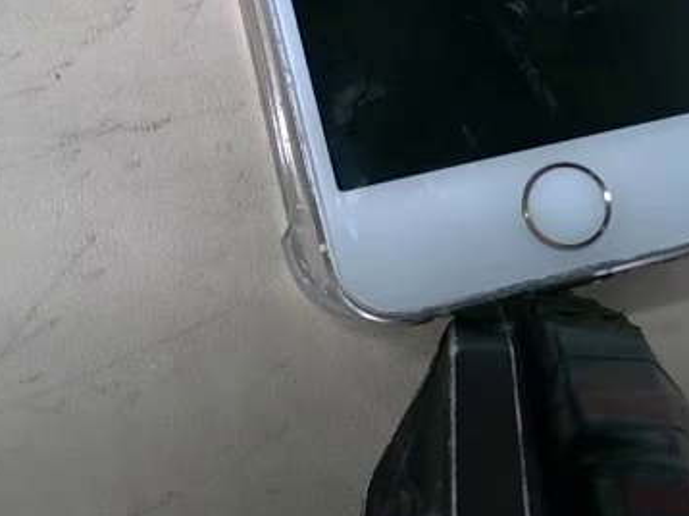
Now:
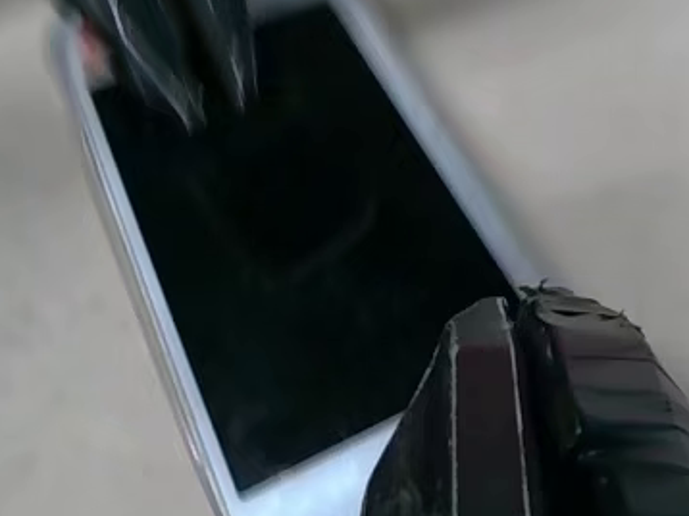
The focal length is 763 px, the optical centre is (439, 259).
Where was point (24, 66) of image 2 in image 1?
out of view
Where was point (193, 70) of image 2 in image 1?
out of view
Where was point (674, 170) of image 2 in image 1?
out of view
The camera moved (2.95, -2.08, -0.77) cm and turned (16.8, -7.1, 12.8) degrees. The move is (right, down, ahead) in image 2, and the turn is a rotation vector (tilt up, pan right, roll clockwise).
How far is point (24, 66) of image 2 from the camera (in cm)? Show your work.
Match in image 1: out of view, so can't triangulate
Depth ≈ 14.5 cm
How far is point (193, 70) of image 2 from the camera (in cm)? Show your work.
Match in image 1: out of view, so can't triangulate
Depth ≈ 12.2 cm
